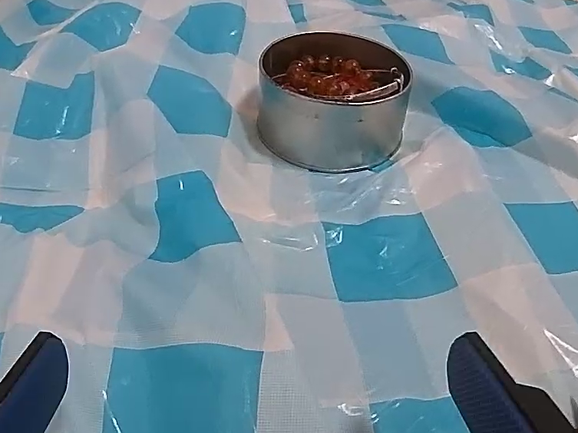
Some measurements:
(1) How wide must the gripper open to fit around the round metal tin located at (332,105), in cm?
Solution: 8.9 centimeters
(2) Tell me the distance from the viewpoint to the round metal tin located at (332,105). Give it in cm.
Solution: 25.0 centimeters
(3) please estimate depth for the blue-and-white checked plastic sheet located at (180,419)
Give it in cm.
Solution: 13.5 centimeters
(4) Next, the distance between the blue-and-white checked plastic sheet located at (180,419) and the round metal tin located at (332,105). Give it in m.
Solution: 0.179 meters
